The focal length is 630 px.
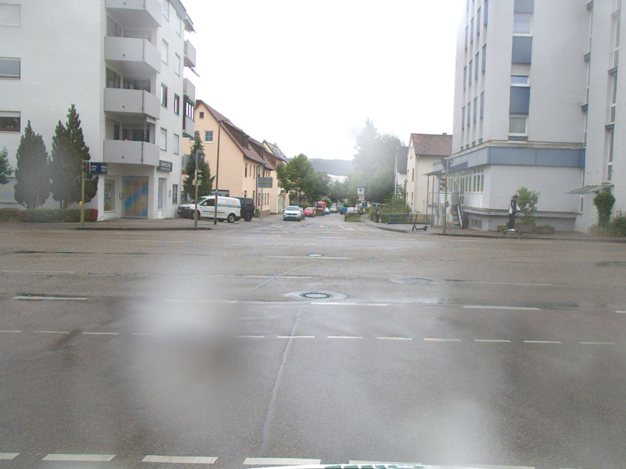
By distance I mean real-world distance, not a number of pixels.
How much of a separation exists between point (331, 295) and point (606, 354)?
6.49 m

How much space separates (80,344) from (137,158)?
29.1m

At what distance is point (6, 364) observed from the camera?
727cm

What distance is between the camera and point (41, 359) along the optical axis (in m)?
7.58

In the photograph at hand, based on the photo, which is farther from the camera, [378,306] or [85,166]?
[85,166]

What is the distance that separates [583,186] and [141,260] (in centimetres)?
2614

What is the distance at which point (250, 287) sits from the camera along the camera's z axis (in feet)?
47.2

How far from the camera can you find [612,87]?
107 ft

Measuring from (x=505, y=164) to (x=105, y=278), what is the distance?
89.6ft

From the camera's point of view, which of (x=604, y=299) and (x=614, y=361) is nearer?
(x=614, y=361)

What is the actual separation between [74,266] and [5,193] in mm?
21233

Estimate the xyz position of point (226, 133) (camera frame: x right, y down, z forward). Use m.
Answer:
(-8.92, -10.03, 65.90)

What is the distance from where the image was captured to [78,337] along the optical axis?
8.92 m

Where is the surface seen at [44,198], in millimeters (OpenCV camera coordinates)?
(-13578, -1723, 32569)

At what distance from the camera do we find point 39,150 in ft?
105

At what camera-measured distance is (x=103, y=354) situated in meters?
7.97

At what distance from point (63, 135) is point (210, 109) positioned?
3399 cm

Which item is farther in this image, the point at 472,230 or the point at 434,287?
the point at 472,230

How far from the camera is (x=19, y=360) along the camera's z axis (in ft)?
24.4

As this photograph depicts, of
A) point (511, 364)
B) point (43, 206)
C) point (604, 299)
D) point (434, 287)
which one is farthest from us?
point (43, 206)

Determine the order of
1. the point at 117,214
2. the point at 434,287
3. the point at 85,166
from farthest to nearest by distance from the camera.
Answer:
the point at 117,214 → the point at 85,166 → the point at 434,287

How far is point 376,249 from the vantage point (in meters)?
22.8

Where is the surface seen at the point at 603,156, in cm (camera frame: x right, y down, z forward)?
(1547, -394, 3294)
